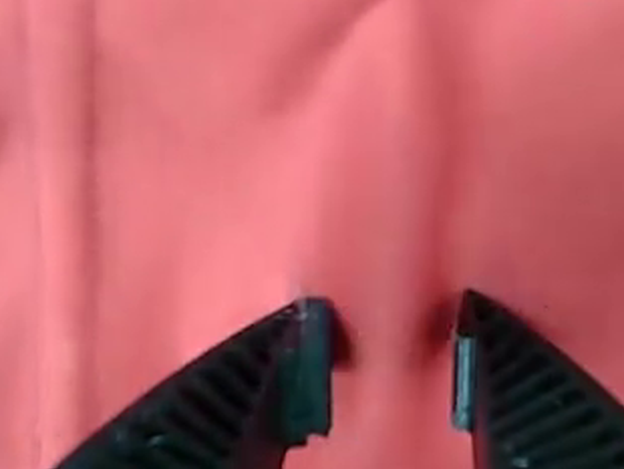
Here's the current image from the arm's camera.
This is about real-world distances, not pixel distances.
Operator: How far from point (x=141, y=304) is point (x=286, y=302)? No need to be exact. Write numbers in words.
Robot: Two centimetres
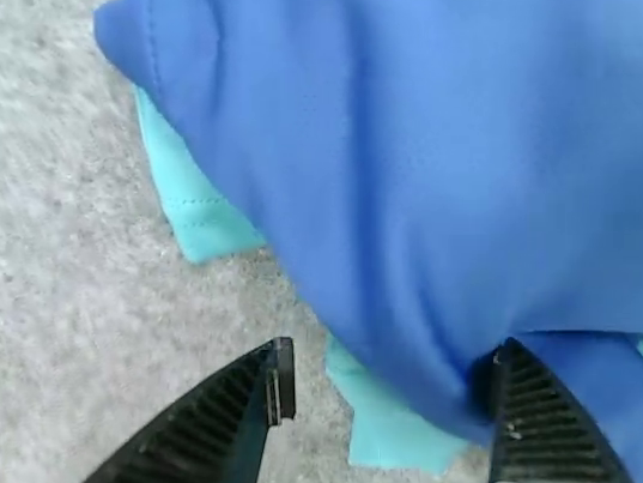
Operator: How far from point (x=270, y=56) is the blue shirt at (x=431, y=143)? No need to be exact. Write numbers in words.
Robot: Four centimetres
